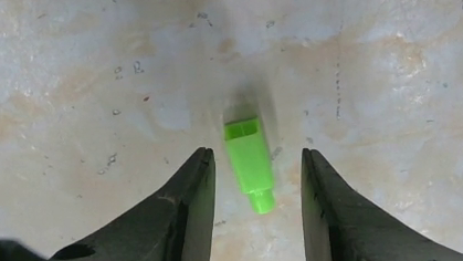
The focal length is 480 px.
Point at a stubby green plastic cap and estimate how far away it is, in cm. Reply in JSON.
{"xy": [244, 141], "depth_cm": 16.2}
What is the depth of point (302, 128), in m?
0.175
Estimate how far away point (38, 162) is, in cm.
17.4
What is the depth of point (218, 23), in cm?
15.7
